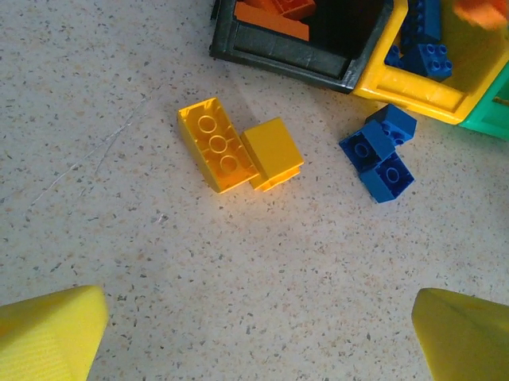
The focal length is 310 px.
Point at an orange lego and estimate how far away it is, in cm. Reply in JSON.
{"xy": [257, 16], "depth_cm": 23.3}
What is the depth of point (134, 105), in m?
0.223
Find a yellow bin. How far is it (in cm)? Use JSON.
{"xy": [478, 55], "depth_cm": 27.4}
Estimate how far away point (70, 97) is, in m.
0.209
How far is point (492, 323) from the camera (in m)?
0.067
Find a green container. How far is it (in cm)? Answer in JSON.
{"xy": [488, 118], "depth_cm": 29.2}
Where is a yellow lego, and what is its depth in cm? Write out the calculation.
Pixel: (273, 151)
Opposite edges: (254, 127), (282, 182)
Size in pixels = √((282 − 254)² + (182 − 127)²) = 62 px
Real size ≈ 4.3 cm
Depth = focal length × real size / size in pixels = 310 × 4.3 / 62 = 21.5 cm
